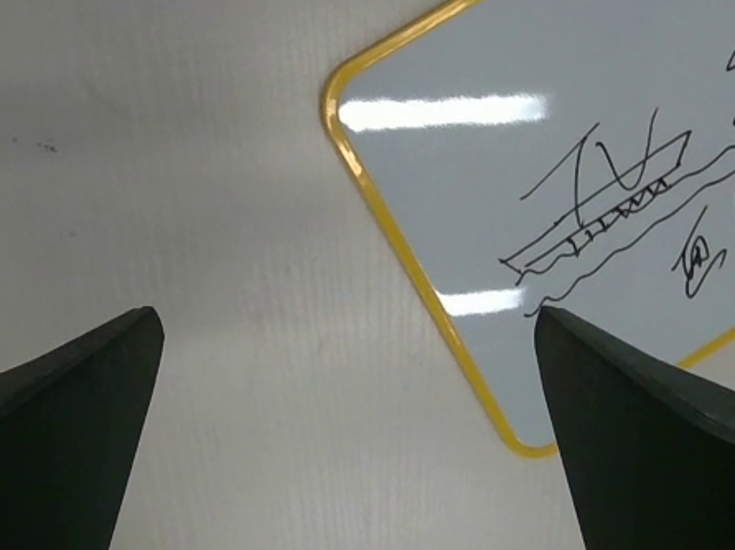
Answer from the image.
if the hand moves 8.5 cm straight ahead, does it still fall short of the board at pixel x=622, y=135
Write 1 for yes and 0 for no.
1
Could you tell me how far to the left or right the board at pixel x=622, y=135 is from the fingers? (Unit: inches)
Right: 4.7 in.
